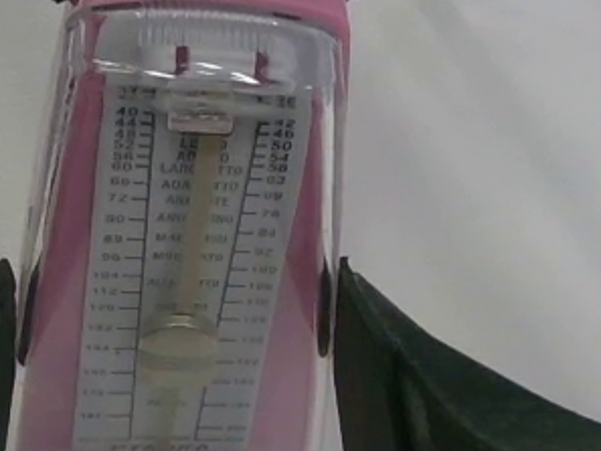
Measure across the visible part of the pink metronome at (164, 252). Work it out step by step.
Real size: about 5.5 cm
Edge pixels: (27, 239), (335, 269)
Size in the image = sqrt((335 - 27)^2 + (269 - 239)^2) = 309 px
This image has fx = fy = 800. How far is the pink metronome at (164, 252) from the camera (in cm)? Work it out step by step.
Depth = focal length * real size / size in the image = 800 * 5.5 / 309 = 14.2 cm
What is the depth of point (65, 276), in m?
0.14
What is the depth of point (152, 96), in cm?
12.0
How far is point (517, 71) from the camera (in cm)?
40.0
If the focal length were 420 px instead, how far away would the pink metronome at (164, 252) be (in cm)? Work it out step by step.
Depth = focal length * real size / size in the image = 420 * 5.5 / 309 = 7.5 cm
